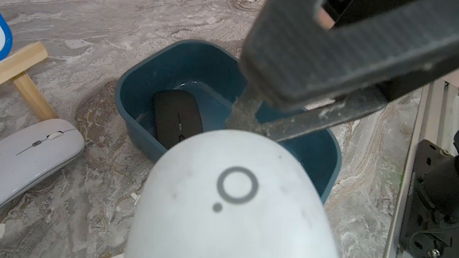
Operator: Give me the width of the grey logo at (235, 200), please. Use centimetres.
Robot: 1.0 centimeters
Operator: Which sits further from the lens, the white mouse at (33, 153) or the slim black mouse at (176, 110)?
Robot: The slim black mouse
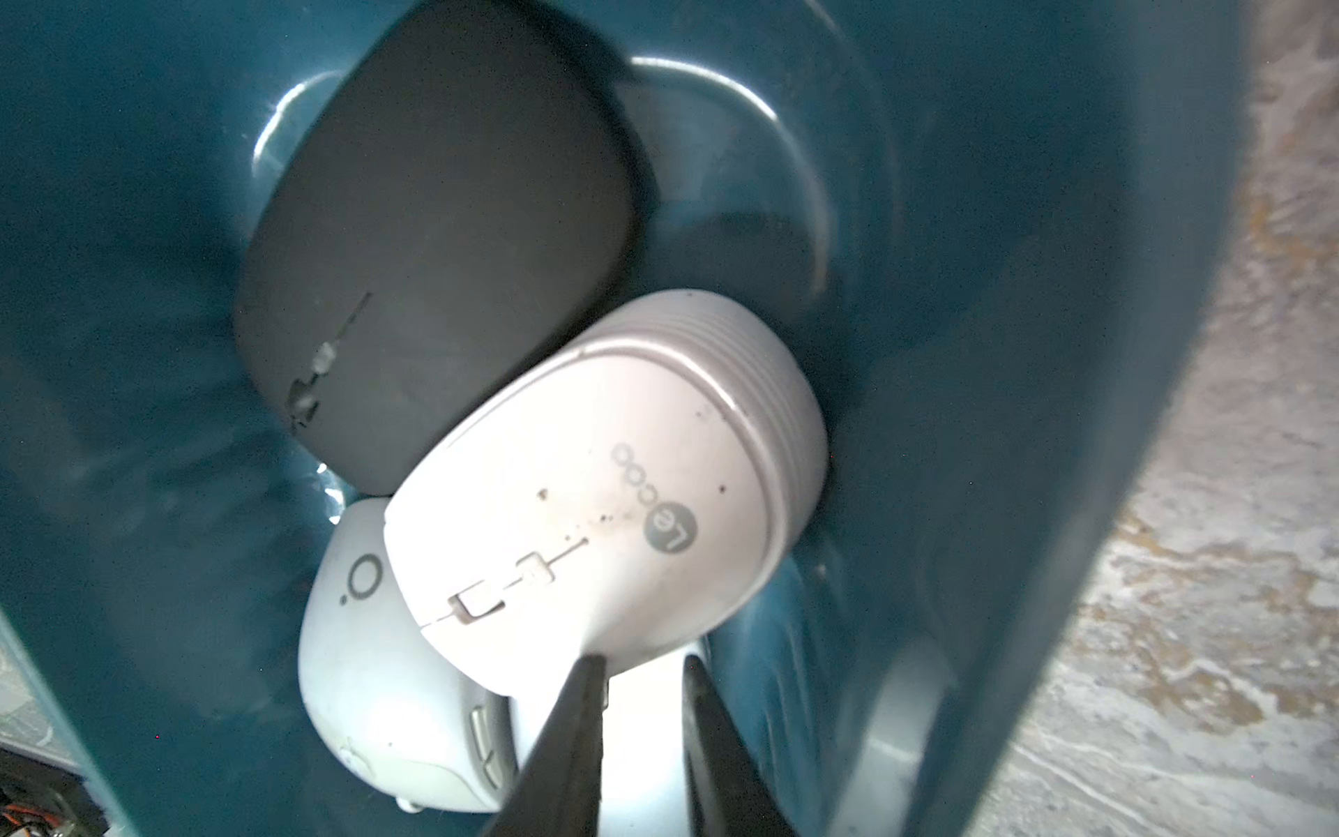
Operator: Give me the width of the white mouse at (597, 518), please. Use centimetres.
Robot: 5.8 centimeters
